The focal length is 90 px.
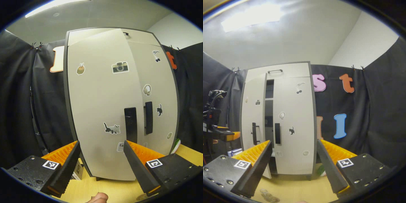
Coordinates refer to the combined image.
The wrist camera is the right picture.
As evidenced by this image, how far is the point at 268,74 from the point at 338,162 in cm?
71.4

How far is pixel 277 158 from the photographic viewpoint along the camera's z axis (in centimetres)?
45.2

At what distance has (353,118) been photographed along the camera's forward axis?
3.084ft

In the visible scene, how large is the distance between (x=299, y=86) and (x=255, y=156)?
542mm

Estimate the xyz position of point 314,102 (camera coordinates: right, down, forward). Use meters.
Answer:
(0.066, 0.005, 0.572)

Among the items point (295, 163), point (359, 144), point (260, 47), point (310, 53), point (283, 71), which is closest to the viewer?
point (295, 163)

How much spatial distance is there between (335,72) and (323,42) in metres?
1.365

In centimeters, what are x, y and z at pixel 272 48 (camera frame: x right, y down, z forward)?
(-73.9, -148.9, 175.9)

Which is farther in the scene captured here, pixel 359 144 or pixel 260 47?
pixel 260 47

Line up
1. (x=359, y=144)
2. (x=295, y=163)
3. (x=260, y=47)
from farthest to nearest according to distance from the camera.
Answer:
(x=260, y=47) → (x=359, y=144) → (x=295, y=163)

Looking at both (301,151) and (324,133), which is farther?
(324,133)

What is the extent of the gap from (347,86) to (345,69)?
1.033 feet

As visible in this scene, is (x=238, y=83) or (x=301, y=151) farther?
(x=238, y=83)

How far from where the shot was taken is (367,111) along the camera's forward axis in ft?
3.049

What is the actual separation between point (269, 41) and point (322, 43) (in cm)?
125.2

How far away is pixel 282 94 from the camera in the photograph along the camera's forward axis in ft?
1.867

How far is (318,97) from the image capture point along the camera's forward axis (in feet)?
3.168

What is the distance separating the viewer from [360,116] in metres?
0.924

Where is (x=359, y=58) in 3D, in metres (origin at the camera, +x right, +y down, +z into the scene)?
(1.006, -0.857, 1.203)

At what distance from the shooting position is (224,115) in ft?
2.527

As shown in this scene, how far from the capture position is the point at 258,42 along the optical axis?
1.446 meters

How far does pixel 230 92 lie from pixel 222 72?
1.110 feet

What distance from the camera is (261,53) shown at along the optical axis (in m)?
1.825
